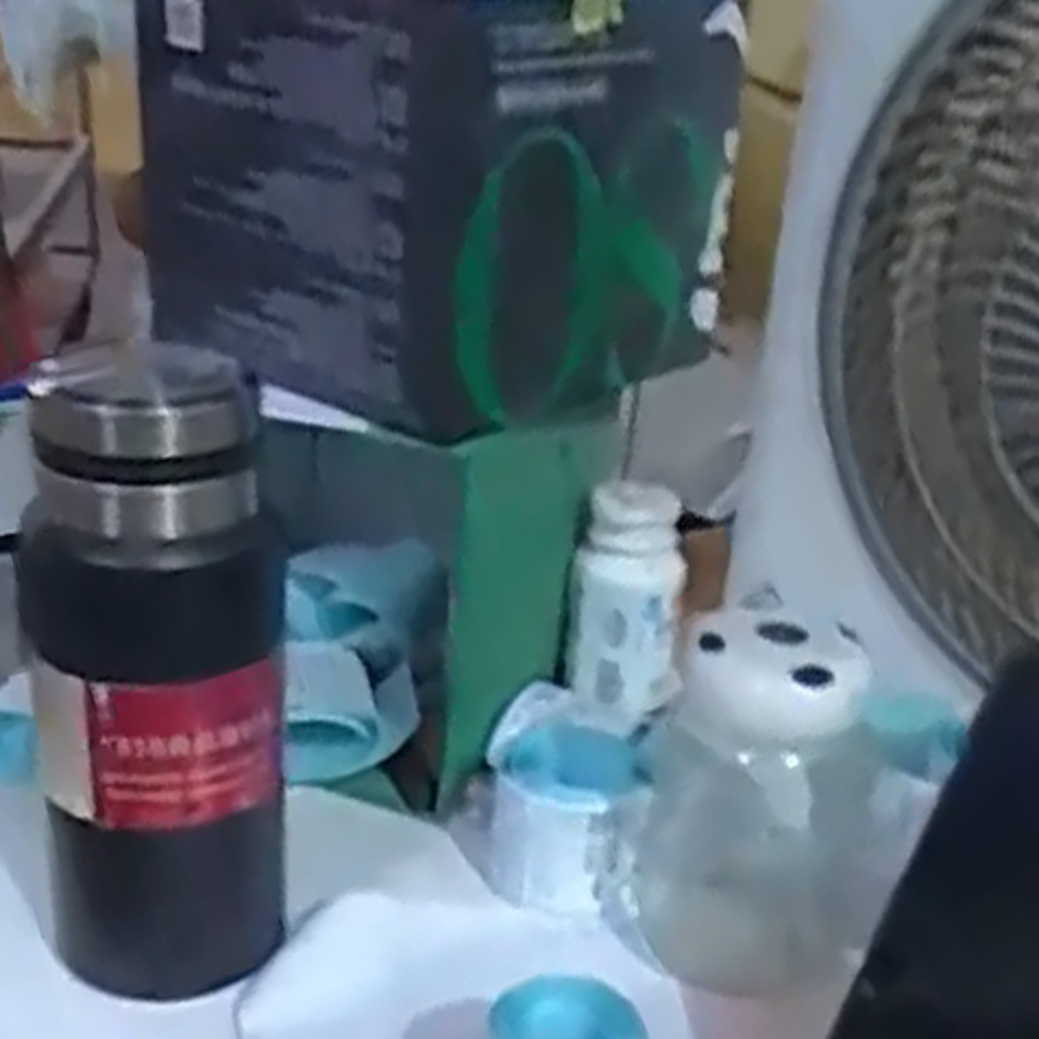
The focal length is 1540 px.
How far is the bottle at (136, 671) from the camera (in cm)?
50.6
